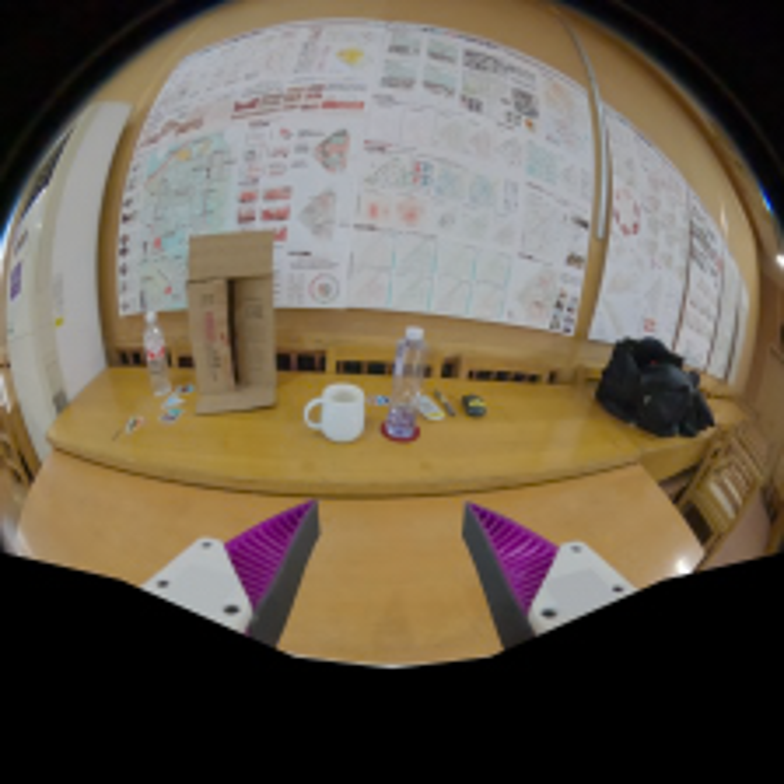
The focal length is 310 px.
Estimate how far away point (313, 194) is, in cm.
68.9
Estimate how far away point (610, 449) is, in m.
0.695
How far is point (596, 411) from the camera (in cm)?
90.1
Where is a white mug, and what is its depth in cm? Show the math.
Position in the image: (341, 407)
Opposite edges: (334, 386), (334, 439)
Apparent span = 439 - 386 = 53 px
Physical span ≈ 10.6 cm
Distance from the camera = focal length * physical span / apparent span = 310 * 10.6 / 53 = 62.0 cm
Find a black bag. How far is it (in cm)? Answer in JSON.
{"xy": [645, 386], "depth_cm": 73.0}
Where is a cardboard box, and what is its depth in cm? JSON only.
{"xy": [229, 274], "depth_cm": 58.9}
